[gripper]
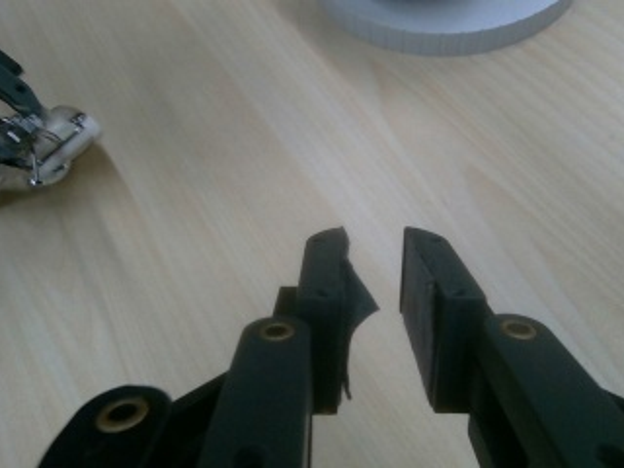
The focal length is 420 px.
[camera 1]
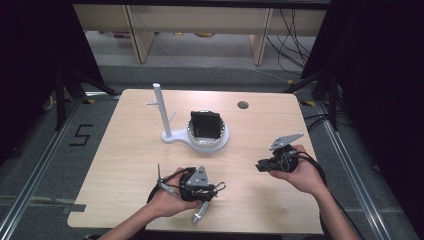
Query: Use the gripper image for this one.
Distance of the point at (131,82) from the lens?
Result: ~25 centimetres
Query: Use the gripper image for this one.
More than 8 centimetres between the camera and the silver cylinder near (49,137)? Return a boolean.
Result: true
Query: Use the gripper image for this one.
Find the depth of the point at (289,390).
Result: ~6 centimetres
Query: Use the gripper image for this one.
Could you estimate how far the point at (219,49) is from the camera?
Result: ~25 centimetres
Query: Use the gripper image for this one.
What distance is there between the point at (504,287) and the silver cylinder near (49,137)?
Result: ~21 centimetres
